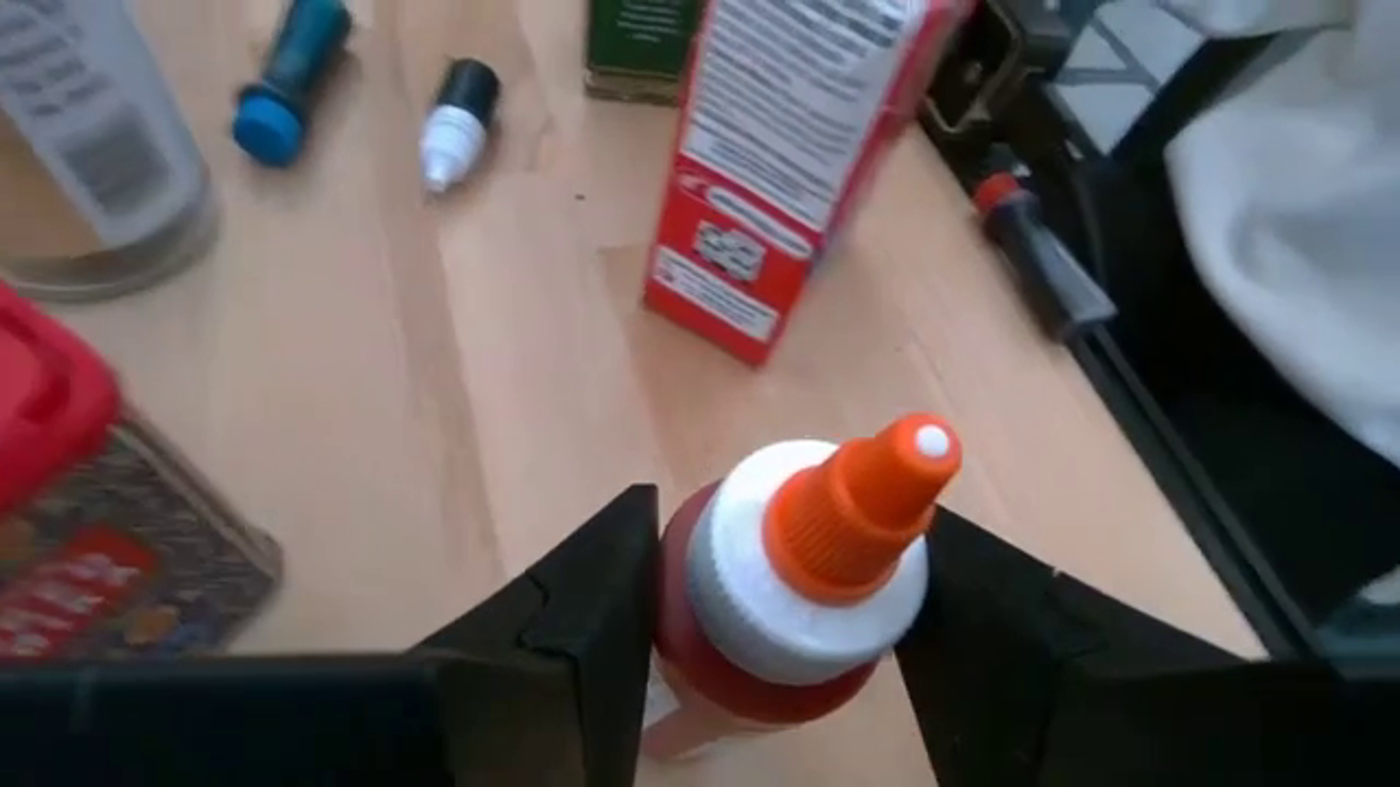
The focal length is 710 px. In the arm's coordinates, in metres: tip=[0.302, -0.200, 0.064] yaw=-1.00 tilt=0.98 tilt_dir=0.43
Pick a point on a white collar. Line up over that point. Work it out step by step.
White collar: pixel (744, 635)
Spot straight below the gripper: (771, 523)
Offset right in the picture ≈ -0.011 m
Offset up in the picture ≈ -0.024 m
Picture right, in the arm's axes = (cos(yaw), sin(yaw)) = (cos(-1.00), sin(-1.00)) = (0.540, -0.841)
Picture up, in the arm's axes = (-sin(yaw), cos(yaw)) = (0.841, 0.540)
Move = offset right × picture right + offset up × picture up = -0.011 × (0.540, -0.841) + (-0.024) × (0.841, 0.540) = (-0.026, -0.004) m
Target = tip + move = (0.302, -0.200) + (-0.026, -0.004) = (0.276, -0.204) m
Distance to move = √((-0.026)² + (-0.004)²) = 0.026 m
Lined up before moving (within 0.02 m)? 0.026 ≥ 0.02, so no
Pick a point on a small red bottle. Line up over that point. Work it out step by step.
Small red bottle: pixel (792, 624)
Spot straight below the gripper: (771, 523)
Offset right in the picture ≈ -0.006 m (measured in the arm's xy plane; from this camera angle, the point appears right of the landing spot)
Offset up in the picture ≈ -0.024 m
Picture right, in the arm's axes = (cos(yaw), sin(yaw)) = (cos(-1.00), sin(-1.00)) = (0.540, -0.841)
Picture up, in the arm's axes = (-sin(yaw), cos(yaw)) = (0.841, 0.540)
Move = offset right × picture right + offset up × picture up = -0.006 × (0.540, -0.841) + (-0.024) × (0.841, 0.540) = (-0.023, -0.008) m
Target = tip + move = (0.302, -0.200) + (-0.023, -0.008) = (0.279, -0.208) m
Distance to move = √((-0.023)² + (-0.008)²) = 0.024 m
Lined up before moving (within 0.02 m)? 0.024 ≥ 0.02, so no
